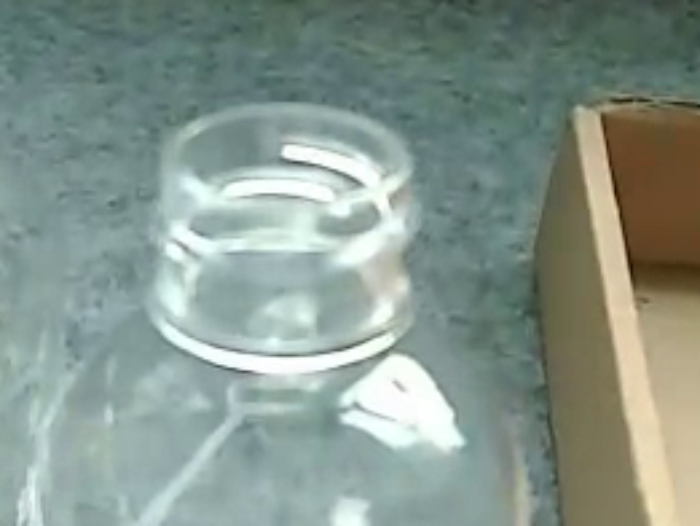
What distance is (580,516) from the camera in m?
0.216

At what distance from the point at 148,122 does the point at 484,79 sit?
0.092m

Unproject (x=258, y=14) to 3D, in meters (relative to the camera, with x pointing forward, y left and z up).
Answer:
(0.339, 0.025, 0.068)

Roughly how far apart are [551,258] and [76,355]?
4.00 inches

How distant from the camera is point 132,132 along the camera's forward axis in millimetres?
295

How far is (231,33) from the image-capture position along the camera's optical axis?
1.088ft

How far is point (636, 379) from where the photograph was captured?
20.3 cm

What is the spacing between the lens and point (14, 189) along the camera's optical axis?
0.903 feet

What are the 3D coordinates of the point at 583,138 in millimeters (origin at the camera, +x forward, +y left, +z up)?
(249, -46, 25)

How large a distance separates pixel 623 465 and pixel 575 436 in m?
0.031

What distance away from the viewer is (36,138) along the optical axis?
11.41 inches

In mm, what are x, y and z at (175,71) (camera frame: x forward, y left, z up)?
(316, 45, 50)

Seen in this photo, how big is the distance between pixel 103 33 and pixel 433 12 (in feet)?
0.307

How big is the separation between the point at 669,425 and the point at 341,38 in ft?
0.471

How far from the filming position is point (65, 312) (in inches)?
9.85

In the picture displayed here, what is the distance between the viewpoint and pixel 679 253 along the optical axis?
280 millimetres

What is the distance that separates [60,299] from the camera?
0.253m
